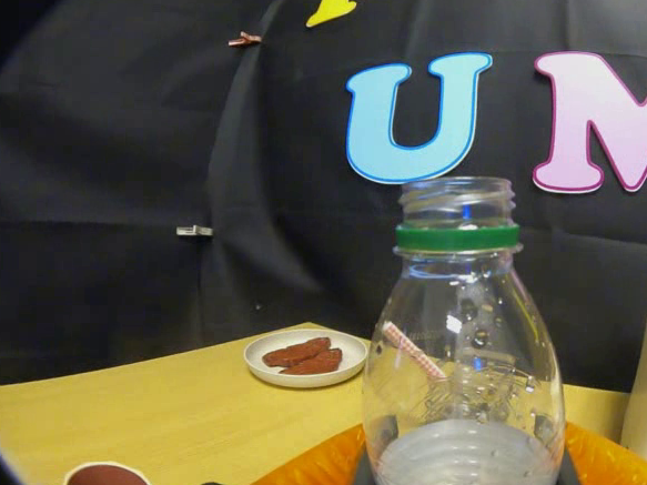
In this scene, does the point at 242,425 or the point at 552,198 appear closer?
the point at 242,425

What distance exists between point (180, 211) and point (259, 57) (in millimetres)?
621

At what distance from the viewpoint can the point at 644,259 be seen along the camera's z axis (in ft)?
1.22

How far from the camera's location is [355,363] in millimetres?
478

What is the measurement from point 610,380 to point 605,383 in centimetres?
1.2

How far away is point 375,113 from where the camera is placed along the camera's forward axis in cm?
72.1

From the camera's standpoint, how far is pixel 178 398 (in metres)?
0.43

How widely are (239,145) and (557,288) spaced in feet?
3.20

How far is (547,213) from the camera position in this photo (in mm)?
480

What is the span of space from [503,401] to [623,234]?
50.5cm

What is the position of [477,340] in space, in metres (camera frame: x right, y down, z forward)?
(0.036, 0.027, 0.079)

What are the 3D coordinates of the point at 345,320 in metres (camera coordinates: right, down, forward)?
(0.045, 0.197, 0.804)

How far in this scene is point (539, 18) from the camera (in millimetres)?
477

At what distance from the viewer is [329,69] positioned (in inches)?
33.14

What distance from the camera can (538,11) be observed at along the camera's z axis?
47.7cm

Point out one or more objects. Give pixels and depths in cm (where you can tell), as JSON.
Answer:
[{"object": "white plate", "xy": [304, 356], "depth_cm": 53.3}, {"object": "orange mat", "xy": [629, 477], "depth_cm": 5.4}, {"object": "wooden table", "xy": [174, 416]}]

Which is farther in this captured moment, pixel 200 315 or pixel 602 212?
pixel 200 315
